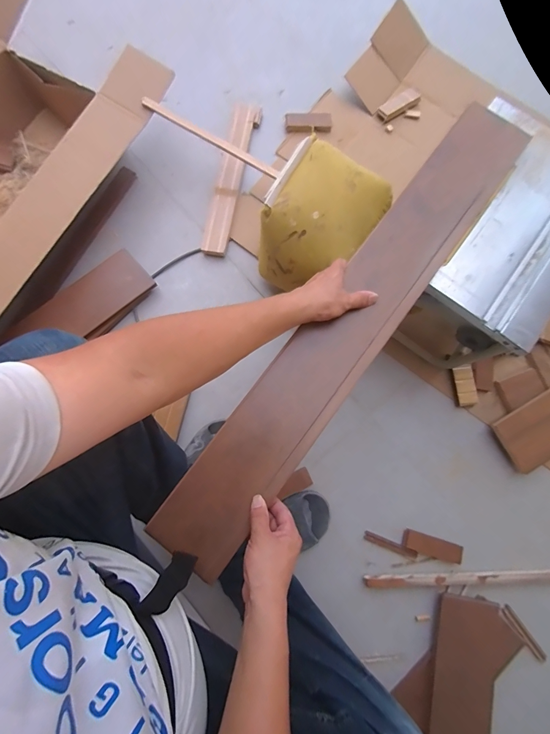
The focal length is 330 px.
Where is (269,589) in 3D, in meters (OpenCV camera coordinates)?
(-0.007, 0.260, 0.390)

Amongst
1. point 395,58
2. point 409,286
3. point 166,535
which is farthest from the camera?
point 395,58

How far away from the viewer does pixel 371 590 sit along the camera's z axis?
74.6 cm

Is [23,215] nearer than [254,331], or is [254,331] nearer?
[254,331]

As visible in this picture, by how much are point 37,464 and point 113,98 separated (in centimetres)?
92.3

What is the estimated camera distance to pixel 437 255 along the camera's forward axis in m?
0.57

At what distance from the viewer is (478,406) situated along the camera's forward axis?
0.84m

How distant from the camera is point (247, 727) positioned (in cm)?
32.2

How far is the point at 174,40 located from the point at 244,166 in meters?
0.55

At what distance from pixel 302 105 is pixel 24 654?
1.28 m

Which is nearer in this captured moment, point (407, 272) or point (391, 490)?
point (407, 272)

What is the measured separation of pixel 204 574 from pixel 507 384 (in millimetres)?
808

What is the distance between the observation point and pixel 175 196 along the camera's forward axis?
0.93m

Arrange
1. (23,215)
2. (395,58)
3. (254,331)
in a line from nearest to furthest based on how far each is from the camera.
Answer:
1. (254,331)
2. (23,215)
3. (395,58)

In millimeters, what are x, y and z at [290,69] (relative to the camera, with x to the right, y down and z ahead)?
(47, -903, 1015)

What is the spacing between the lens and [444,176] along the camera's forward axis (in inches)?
23.47

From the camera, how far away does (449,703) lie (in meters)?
0.76

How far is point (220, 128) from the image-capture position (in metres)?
1.00

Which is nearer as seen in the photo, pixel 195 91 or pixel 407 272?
pixel 407 272

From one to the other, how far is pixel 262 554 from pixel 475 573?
0.62 metres

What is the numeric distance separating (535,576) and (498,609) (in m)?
0.12

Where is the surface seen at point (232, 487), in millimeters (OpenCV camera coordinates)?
(-63, 178, 492)

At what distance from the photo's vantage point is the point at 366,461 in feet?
2.65
